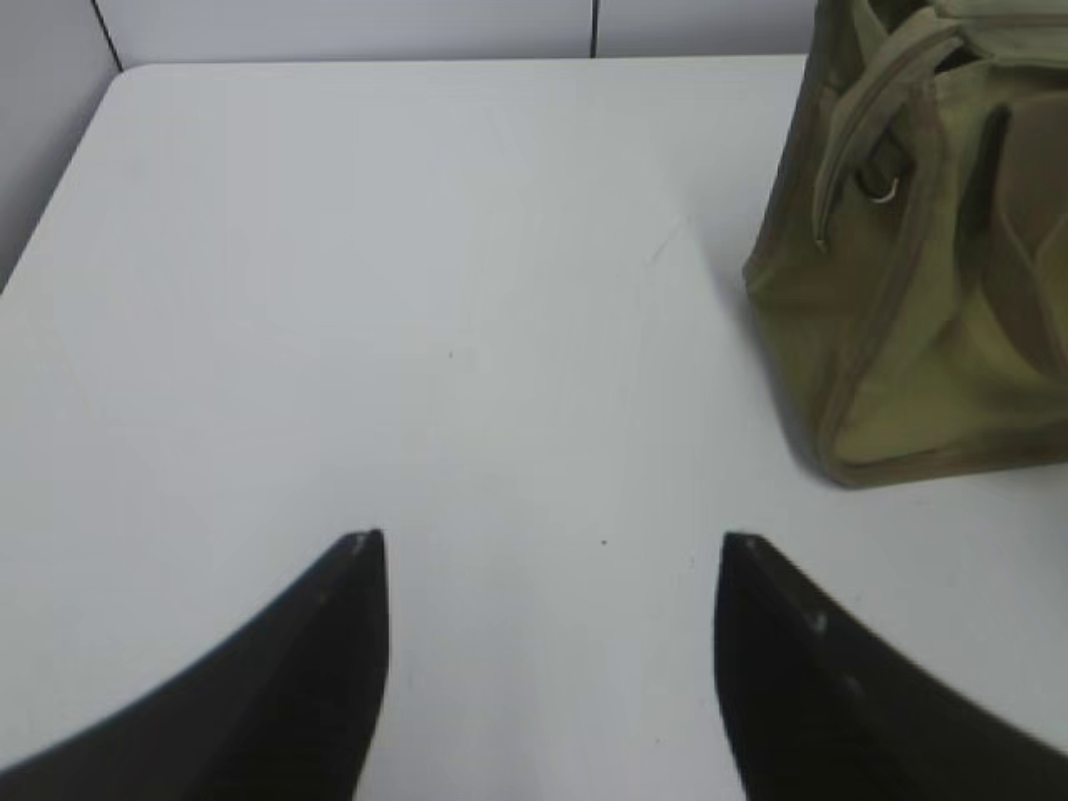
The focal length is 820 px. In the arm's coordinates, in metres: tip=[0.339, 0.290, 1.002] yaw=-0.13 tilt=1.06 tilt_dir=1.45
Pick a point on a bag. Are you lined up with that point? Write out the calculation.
Bag: at (935, 284)
Going straight down, the gripper lands: below the picture
Offset right in the picture ≈ 0.158 m
Offset up in the picture ≈ 0.190 m
Picture right, in the arm's axes = (cos(yaw), sin(yaw)) = (cos(-0.13), sin(-0.13)) = (0.992, -0.130)
Picture up, in the arm's axes = (-sin(yaw), cos(yaw)) = (0.130, 0.992)
Move = offset right × picture right + offset up × picture up = 0.158 × (0.992, -0.130) + 0.190 × (0.130, 0.992) = (0.181, 0.168) m
Goal = tip + move = (0.339, 0.290) + (0.181, 0.168) = (0.520, 0.458) m
Distance to move = √(0.181² + 0.168²) = 0.247 m
Lined up (within 0.02 m)? 0.247 ≥ 0.02, so no
